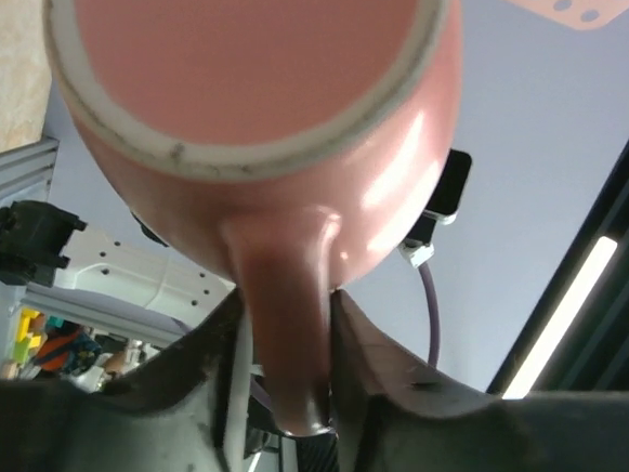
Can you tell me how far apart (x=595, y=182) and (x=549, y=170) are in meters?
0.094

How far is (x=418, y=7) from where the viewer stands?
0.235 feet

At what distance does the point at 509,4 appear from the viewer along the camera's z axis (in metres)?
0.750

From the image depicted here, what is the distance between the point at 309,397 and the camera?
112 millimetres

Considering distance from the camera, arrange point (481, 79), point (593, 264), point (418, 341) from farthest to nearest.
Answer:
point (593, 264)
point (418, 341)
point (481, 79)

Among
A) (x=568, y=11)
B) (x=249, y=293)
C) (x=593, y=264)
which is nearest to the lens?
(x=249, y=293)

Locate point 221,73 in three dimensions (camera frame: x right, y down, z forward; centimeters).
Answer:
(-1.5, -2.5, 7.2)

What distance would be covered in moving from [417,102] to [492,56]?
2.608ft

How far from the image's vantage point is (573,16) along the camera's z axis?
60.9cm

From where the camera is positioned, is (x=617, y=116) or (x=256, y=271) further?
(x=617, y=116)

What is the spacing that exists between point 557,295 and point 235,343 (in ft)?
8.961

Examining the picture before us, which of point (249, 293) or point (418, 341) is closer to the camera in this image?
point (249, 293)

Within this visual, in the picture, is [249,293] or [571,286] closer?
[249,293]

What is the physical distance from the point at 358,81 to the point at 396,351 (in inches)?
2.05

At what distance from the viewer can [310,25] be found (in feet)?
0.238

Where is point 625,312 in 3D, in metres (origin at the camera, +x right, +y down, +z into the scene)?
(1.405, 0.347, 2.186)

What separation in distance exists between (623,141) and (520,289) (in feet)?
1.035

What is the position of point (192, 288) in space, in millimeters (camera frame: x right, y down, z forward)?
(-140, 60, 524)

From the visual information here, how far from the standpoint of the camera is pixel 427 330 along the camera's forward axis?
0.933m

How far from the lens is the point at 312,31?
0.073 metres

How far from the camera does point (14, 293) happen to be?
78.4cm

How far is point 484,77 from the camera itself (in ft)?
2.571

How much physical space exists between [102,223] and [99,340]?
0.377 meters
